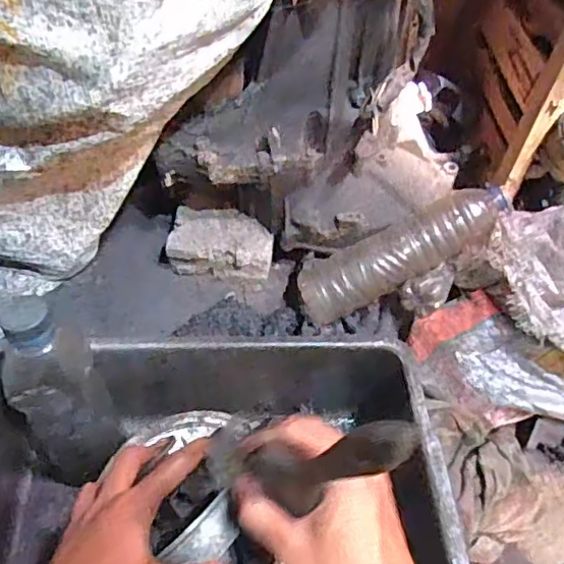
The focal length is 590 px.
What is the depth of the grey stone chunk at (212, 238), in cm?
96.8
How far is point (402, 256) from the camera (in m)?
0.812
